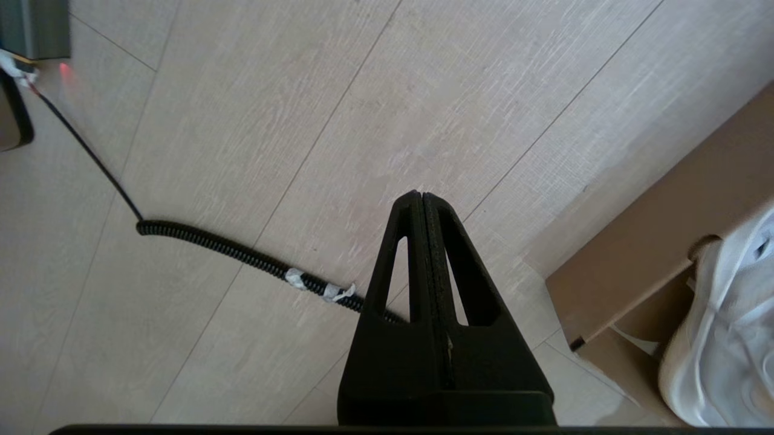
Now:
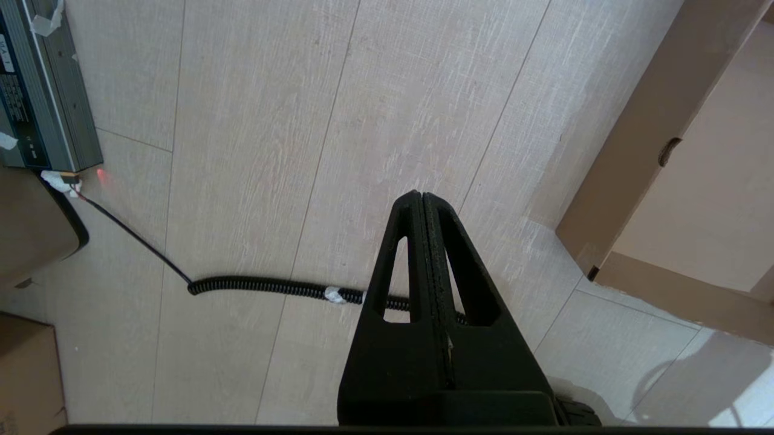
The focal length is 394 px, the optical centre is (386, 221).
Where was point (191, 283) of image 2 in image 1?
[142, 220]
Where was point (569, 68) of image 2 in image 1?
[620, 119]
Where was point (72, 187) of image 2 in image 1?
[25, 75]
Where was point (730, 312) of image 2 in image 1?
hidden
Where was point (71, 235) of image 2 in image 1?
[13, 129]
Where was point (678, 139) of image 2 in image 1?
[718, 238]
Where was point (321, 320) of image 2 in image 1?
[274, 298]
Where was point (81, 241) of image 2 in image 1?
[23, 138]
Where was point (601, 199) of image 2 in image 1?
[608, 268]
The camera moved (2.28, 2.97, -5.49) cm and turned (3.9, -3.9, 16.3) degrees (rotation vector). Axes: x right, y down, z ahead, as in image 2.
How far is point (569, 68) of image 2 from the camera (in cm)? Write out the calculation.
In image 1: (620, 119)
Lens distortion: small
With the camera's turn undone = (620, 119) rotated by (-3.9, 3.9, -16.3) degrees = (616, 77)
Shift in x = 616 − 569 = 47 px
Pixels from centre = 616 − 386 = 230 px
Depth = (focal length × move right − pixels from centre × move ahead) / shift = (394 × 2.28 − 230 × (-5.49)) / 47 = (898.32 − (-1262.7)) / 47 = 2161.02 / 47 = 46.0 cm
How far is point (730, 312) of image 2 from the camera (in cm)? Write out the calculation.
In image 1: hidden, so can't triangulate
Depth by eye ≈ 47.5 cm
